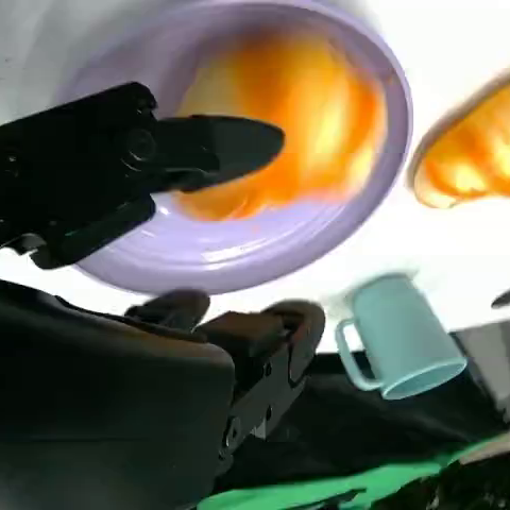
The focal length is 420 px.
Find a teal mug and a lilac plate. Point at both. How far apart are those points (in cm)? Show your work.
Teal mug: pixel (414, 356), depth ~ 34.2 cm
Lilac plate: pixel (173, 252), depth ~ 26.3 cm
Gap across the image ~ 20.3 cm
Depth gap = 34.2 - 26.3 = 7.9 cm
Distance = sqrt(gap across the image**2 + depth gap**2) = sqrt(20.3**2 + 7.9**2) = 21.8 cm
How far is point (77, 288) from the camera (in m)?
0.280
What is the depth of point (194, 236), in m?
0.262
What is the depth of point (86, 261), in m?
0.233
